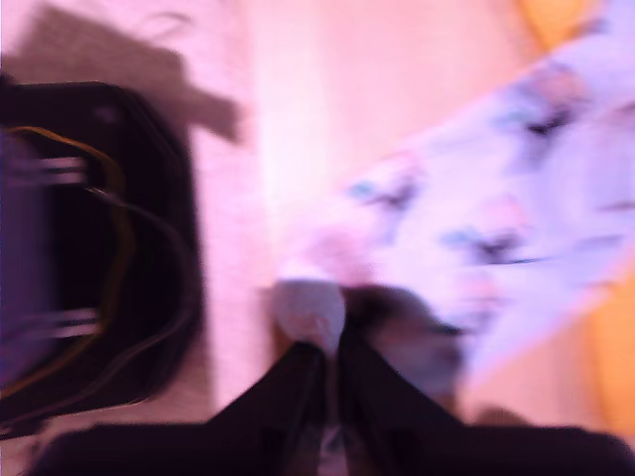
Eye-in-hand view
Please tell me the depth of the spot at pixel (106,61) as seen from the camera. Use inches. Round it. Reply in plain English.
In this image, the depth of the spot at pixel (106,61) is roughly 5in.
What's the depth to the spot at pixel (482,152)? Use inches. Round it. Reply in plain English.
The distance between the lens and the spot at pixel (482,152) is 6in.
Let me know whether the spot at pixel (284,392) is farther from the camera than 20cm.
no
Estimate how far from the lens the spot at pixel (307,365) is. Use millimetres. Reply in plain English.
The distance between the lens and the spot at pixel (307,365) is 100mm.
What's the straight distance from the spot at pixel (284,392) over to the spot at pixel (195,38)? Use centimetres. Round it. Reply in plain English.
In the real scene, the spot at pixel (284,392) and the spot at pixel (195,38) are separated by 11cm, point to point.
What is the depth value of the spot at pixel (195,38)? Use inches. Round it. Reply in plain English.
From the lens, the spot at pixel (195,38) is about 6in away.
